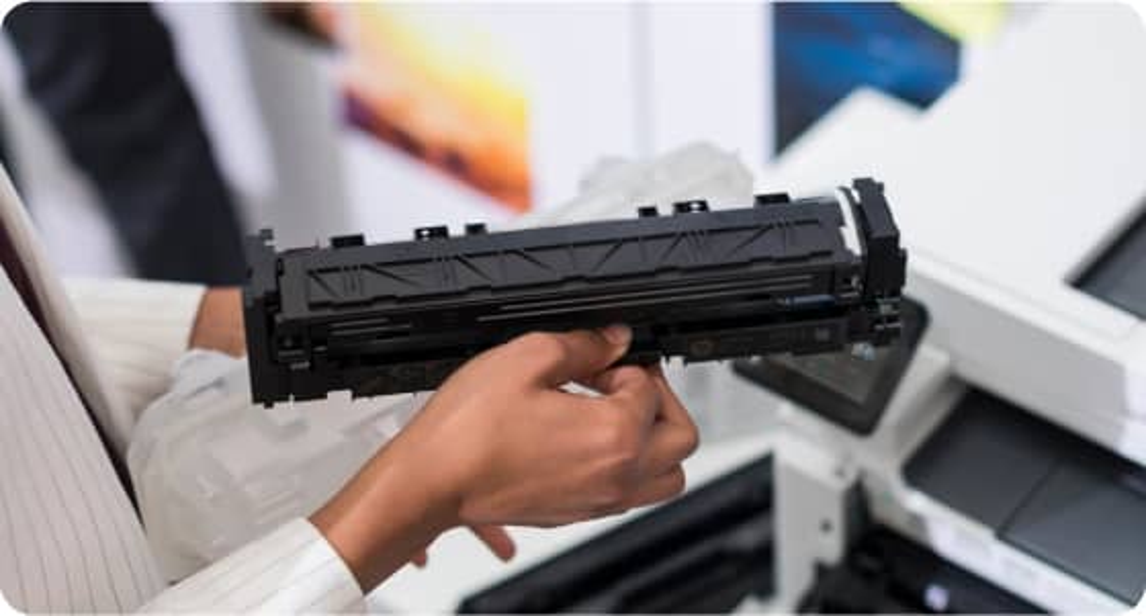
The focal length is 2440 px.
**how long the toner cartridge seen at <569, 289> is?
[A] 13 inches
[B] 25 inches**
A

